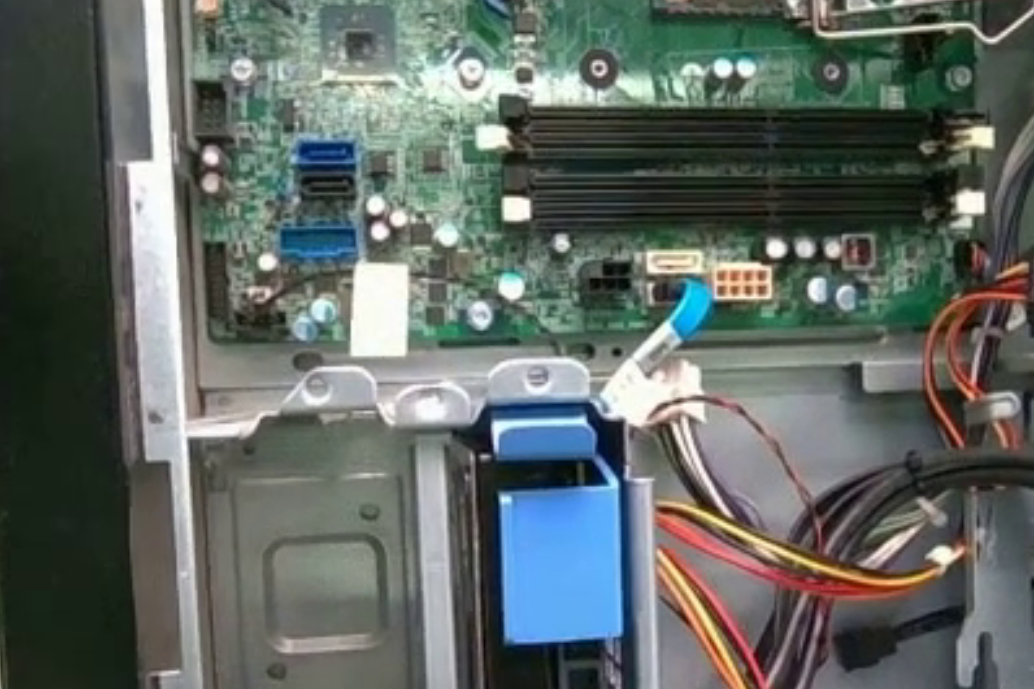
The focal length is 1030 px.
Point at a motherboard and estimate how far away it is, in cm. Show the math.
Pixel: (507, 61)
Opposite edges: (190, 72), (972, 72)
Size in the image = 972 - 190 = 782 px
Actual size ≈ 24.2 cm
Distance from the camera = focal length · actual size / size in the image = 1030 · 24.2 / 782 = 31.9 cm
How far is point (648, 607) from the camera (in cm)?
18.5
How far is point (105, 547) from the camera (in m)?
0.148
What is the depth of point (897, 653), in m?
0.351
